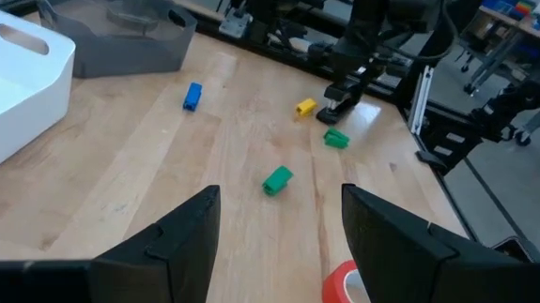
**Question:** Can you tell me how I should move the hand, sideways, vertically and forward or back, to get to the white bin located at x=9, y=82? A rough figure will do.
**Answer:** left 29cm, up 0cm and forward 25cm

